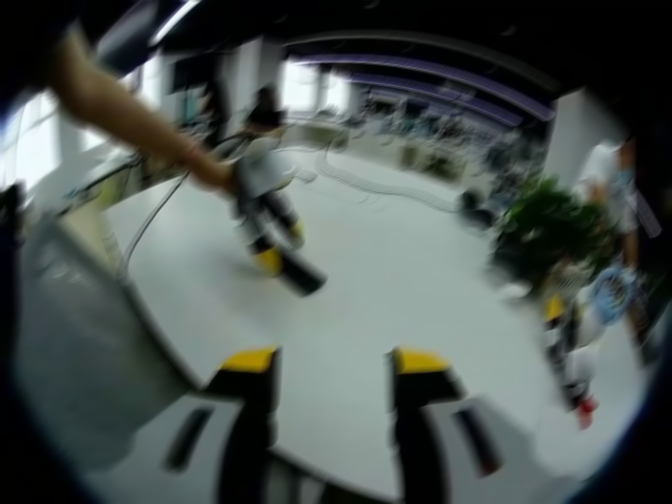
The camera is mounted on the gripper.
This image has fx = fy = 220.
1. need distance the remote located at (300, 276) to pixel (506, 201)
About 3644 mm.
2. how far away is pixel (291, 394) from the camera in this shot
About 204 mm.
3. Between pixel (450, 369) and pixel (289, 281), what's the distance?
About 275 mm.
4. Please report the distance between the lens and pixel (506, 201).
About 2599 mm.
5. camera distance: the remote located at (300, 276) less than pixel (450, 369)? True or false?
False.
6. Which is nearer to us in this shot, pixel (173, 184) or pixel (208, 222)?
Pixel (208, 222).
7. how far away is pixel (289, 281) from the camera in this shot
About 339 mm.
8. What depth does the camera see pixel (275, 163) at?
About 266 mm.
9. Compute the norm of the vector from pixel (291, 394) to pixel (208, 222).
About 413 mm.
